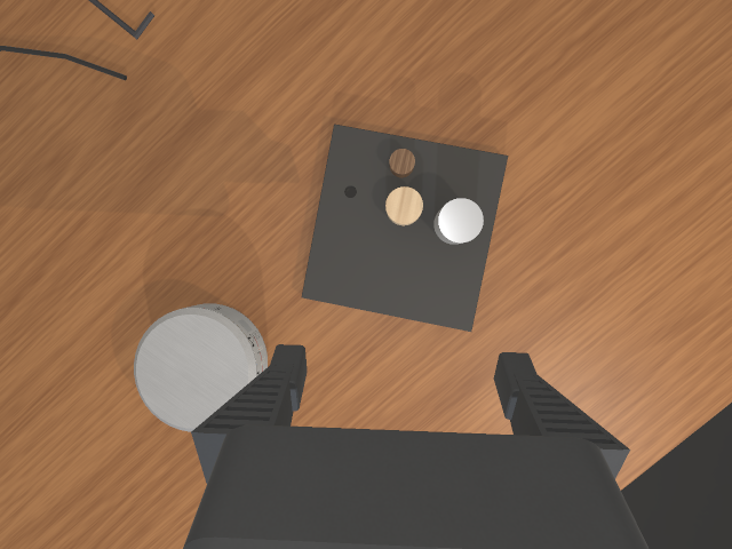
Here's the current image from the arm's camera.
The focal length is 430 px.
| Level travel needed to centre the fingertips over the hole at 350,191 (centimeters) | 9.2 |
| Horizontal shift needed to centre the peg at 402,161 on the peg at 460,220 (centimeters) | 5.4 |
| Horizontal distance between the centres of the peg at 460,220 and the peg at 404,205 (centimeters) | 3.6 |
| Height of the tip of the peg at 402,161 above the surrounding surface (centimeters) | 1.3 |
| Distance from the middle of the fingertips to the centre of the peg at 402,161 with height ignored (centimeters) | 10.4 |
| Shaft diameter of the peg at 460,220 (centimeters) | 2.8 |
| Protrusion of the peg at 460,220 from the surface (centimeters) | 2.9 |
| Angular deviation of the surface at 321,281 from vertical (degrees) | 90 |
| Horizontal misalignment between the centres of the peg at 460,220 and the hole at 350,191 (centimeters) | 7.5 |
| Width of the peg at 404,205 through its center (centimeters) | 2.5 |
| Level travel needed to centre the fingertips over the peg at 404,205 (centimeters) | 7.5 |
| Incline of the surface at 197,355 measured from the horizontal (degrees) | 0 |
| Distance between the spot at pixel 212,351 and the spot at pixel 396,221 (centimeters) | 15.0 |
